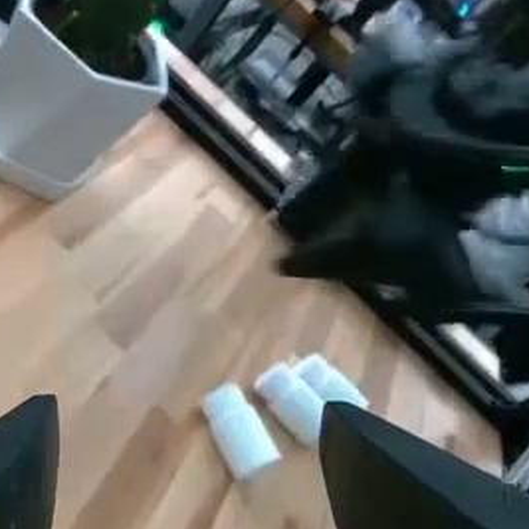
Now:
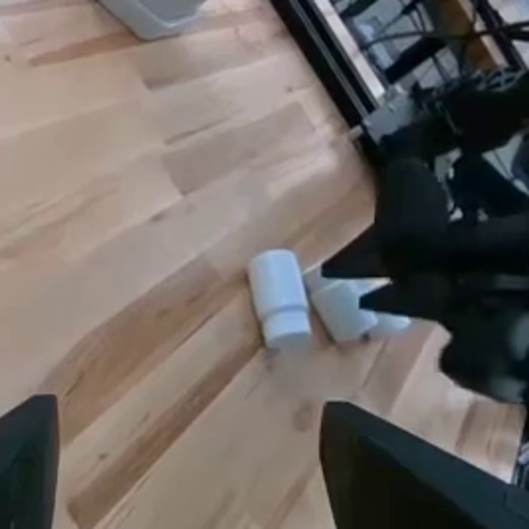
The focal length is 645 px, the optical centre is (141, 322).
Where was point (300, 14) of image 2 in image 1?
[195, 120]
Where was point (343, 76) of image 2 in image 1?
[248, 164]
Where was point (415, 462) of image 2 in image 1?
on the gripper
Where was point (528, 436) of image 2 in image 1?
[509, 463]
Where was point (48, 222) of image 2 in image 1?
out of view
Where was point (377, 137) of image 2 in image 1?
[294, 215]
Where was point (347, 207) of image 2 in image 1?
[282, 294]
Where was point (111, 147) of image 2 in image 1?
[44, 327]
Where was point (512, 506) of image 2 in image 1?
on the gripper
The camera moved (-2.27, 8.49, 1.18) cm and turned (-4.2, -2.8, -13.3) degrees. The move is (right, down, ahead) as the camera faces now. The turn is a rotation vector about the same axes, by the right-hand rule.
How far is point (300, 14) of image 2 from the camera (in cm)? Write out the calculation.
Same point in image 1: (195, 120)
Lens distortion: small
Without the rotation = (195, 120) rotated by (4.2, 2.8, 13.3) degrees = (281, 88)
Shift in y = 88 - 14 = 74 px
Pixels from centre = 88 - 322 = -234 px
Depth = (focal length * move down - pixels from centre * move ahead) / shift = (645 * 8.49 - (-234) * 1.18) / 74 = (5476.05 - (-276.12)) / 74 = 5752.17 / 74 = 77.7 cm
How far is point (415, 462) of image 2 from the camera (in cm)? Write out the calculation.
Same point in image 1: it moves with the camera, so can't triangulate
Estimated depth: about 8.0 cm
